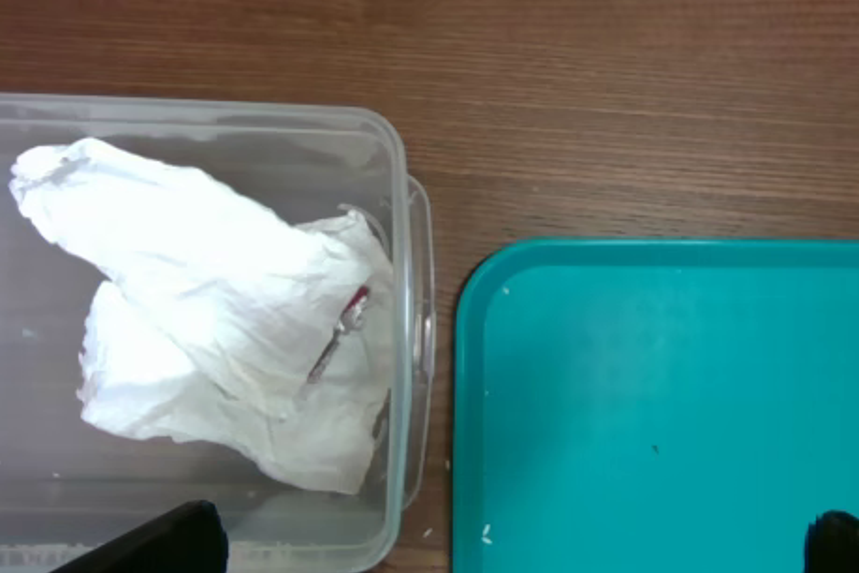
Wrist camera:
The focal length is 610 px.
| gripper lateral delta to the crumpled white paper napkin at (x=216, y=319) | left by 0.145 m |
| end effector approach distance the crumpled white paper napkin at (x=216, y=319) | 0.190 m |
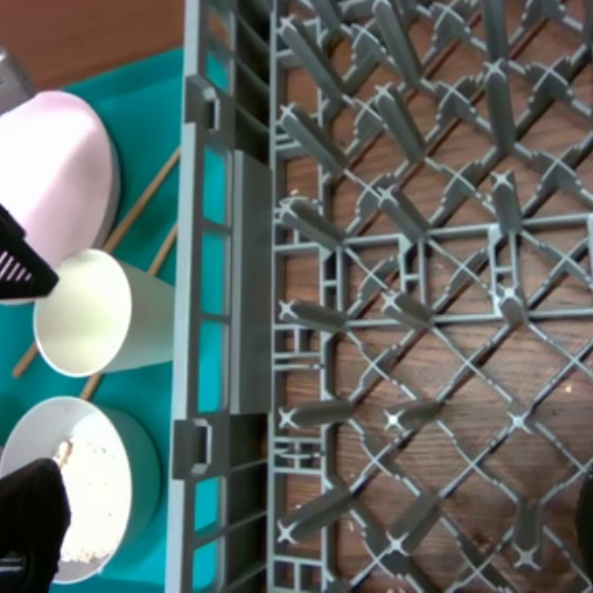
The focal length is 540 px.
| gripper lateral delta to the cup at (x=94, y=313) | left by 0.139 m |
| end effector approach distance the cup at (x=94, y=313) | 0.219 m |
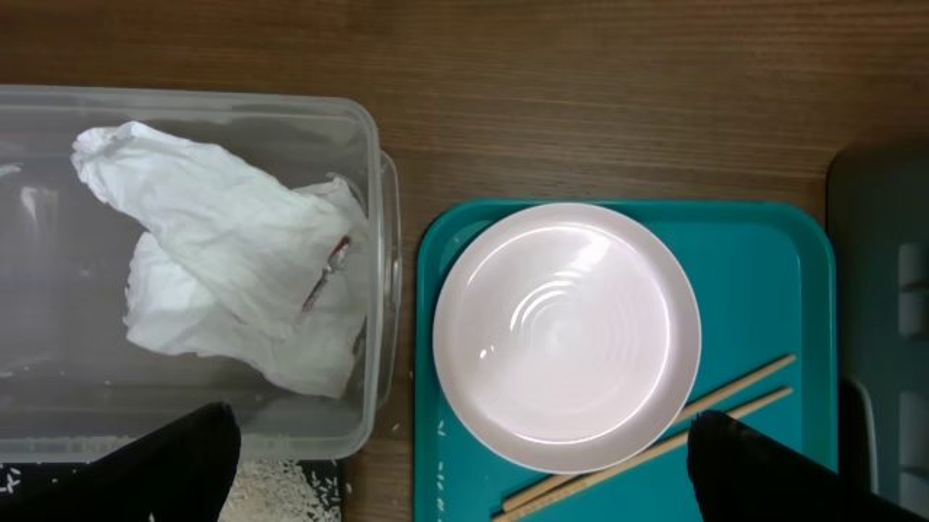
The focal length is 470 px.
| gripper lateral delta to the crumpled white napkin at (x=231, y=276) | left by 0.145 m |
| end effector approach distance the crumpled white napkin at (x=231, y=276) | 0.186 m |
